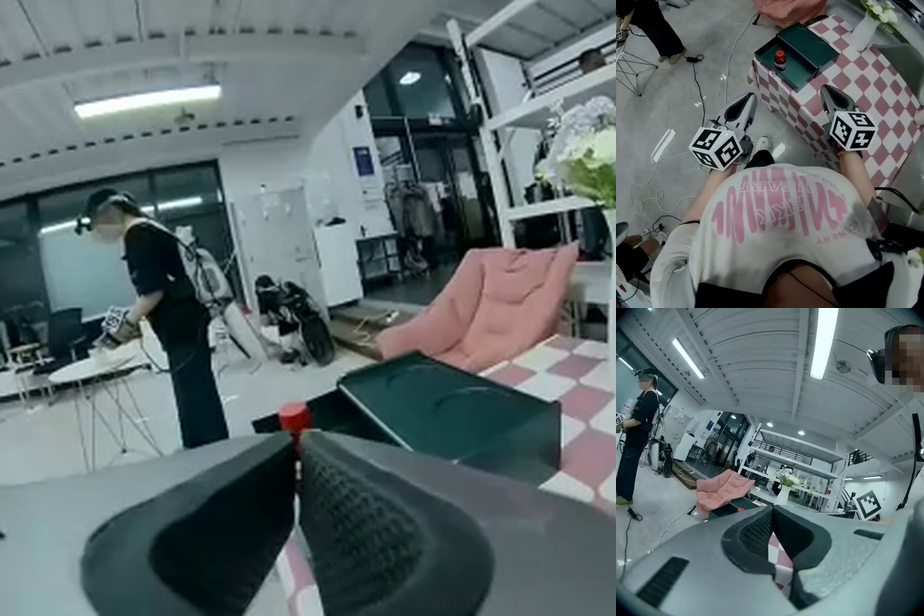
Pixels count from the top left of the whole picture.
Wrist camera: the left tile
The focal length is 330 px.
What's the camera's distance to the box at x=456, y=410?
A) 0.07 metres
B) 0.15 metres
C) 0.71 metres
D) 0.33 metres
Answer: D)
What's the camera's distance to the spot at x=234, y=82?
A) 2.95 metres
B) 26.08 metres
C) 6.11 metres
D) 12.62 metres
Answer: A)
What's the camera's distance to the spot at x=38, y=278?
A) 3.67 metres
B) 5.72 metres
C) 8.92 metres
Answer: A)
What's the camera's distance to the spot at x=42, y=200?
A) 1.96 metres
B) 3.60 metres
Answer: B)
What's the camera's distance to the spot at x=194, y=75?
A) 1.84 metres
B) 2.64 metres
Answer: B)
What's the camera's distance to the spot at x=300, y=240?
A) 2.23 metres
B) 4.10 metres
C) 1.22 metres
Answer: B)
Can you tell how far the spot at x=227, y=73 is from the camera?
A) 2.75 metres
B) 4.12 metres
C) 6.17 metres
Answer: A)
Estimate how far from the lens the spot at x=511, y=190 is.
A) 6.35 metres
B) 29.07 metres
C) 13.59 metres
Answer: A)
